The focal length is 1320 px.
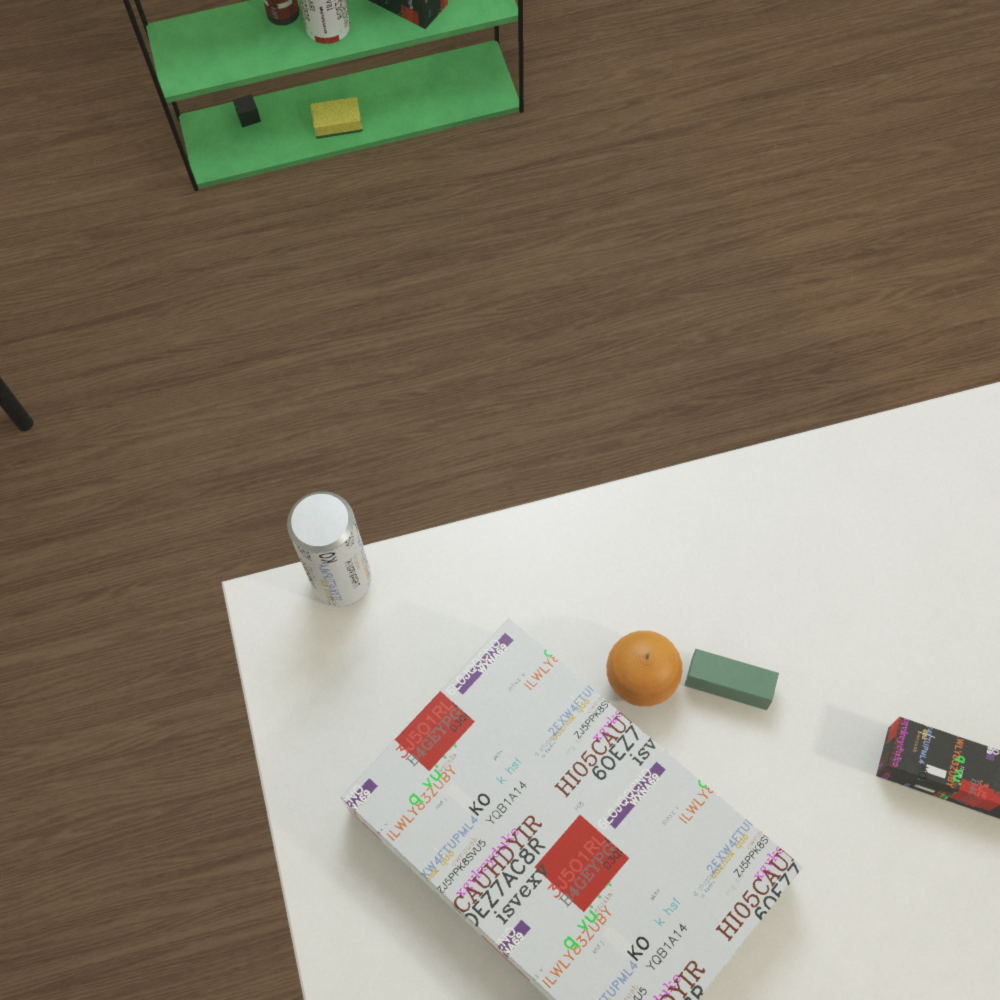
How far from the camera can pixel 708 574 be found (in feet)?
3.815

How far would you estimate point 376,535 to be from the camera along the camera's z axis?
6.969 feet

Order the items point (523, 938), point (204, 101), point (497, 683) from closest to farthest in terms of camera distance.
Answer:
point (523, 938)
point (497, 683)
point (204, 101)

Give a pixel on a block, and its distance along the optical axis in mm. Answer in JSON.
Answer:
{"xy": [731, 679], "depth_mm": 1094}

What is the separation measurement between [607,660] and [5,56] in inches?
80.22

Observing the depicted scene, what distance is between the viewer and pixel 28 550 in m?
2.127

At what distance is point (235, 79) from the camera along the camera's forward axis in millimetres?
2200

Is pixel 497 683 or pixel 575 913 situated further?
pixel 497 683

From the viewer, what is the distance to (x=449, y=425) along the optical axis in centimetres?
220.2

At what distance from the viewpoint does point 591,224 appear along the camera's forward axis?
235.9 centimetres

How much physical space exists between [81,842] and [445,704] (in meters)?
1.094

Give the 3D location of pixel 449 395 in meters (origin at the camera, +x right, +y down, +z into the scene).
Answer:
(-0.085, -0.176, 2.225)

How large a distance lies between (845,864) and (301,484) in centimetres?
129.6

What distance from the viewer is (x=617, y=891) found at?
1003 mm

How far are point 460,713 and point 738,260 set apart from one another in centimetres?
146.3

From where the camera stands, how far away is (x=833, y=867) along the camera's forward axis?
1059 millimetres

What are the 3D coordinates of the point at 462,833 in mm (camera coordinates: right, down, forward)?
(-29, 257, 1023)
